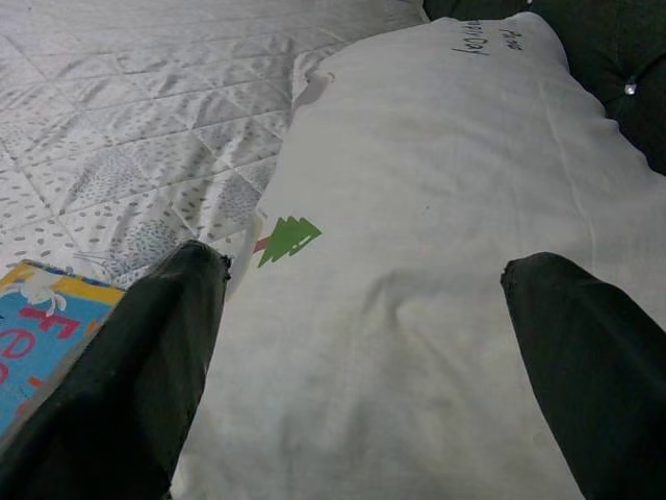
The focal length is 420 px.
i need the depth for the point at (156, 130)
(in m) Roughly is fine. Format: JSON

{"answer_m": 0.55}

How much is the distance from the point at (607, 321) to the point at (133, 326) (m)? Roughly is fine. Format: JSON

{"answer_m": 0.08}

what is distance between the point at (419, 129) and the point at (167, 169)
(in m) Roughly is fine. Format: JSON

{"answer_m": 0.32}

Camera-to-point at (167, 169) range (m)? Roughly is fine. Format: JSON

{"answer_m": 0.49}

